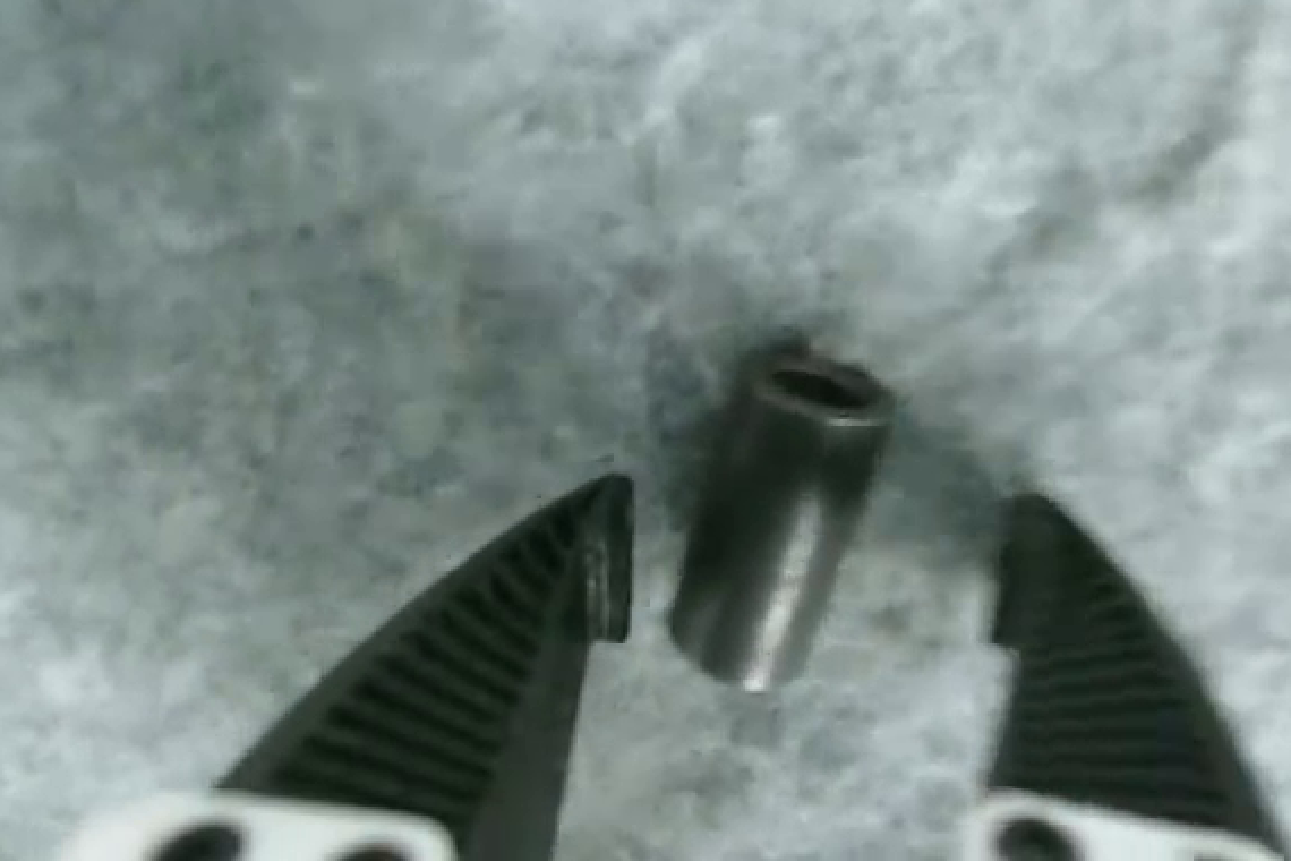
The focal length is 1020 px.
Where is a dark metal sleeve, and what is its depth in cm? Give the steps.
Position in the image: (784, 497)
Edges: (723, 681), (827, 359)
Apparent size = √((827 − 723)² + (681 − 359)²) = 338 px
Actual size ≈ 3.8 cm
Distance from the camera = focal length × actual size / apparent size = 1020 × 3.8 / 338 = 11.5 cm
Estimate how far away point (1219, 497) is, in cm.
11.6
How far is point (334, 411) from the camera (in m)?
0.13
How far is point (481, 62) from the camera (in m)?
0.11
